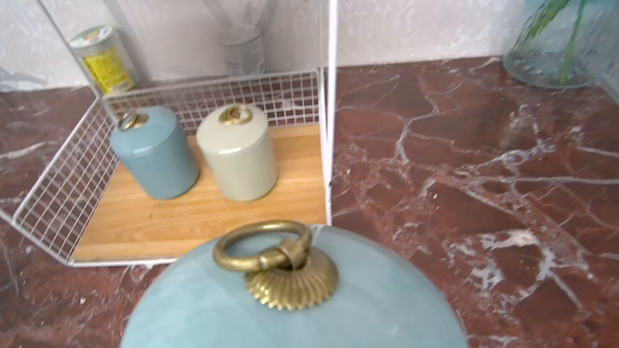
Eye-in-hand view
(1) i need the depth for the off-white canister at <236, 143>
Use cm. No need to be exact. Don't use digits.
Solution: twenty-eight centimetres
(2) The blue-grey tea canister at <150, 145> — how wide is it in reality, in cm? No need to be exact. Don't use digits.
Solution: seven centimetres
(3) How far is the blue-grey tea canister at <150, 145> from me, looking through this camera, in cm? No need to be exact. Don't use digits.
Solution: thirty centimetres
(4) Do you know how wide the off-white canister at <236, 143> is, in cm? No need to be exact. Don't use digits.
Solution: seven centimetres
